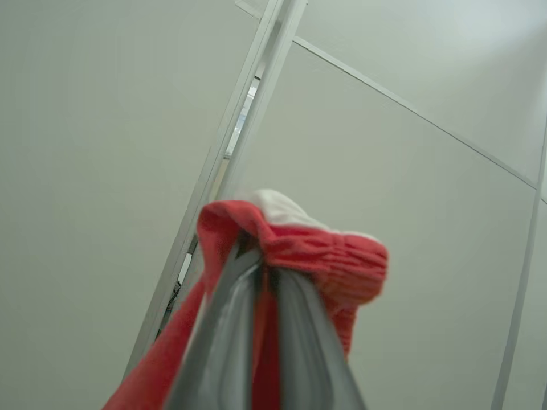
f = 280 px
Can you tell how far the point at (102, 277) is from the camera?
486 millimetres.

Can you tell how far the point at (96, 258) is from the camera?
482 millimetres.

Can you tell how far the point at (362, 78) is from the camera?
668 millimetres.

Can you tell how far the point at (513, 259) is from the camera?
896 millimetres.

